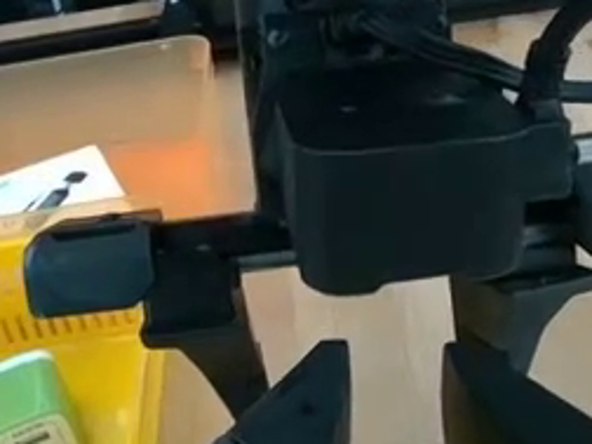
The camera sees point 431,214 at a depth of 151 mm.
Looking at point 8,111 and point 205,311, the camera sits closer to point 205,311.
The straight-line distance between point 205,311 and point 412,271 is 71 mm.
The depth of point 412,271 is 154 mm.
From the camera's viewpoint, the farther of point 57,243 and point 525,409 is point 57,243.
The estimated depth of point 264,257 from the camera is 213 mm.
Taking depth into account, point 8,111 and point 431,214 are 412 mm apart.
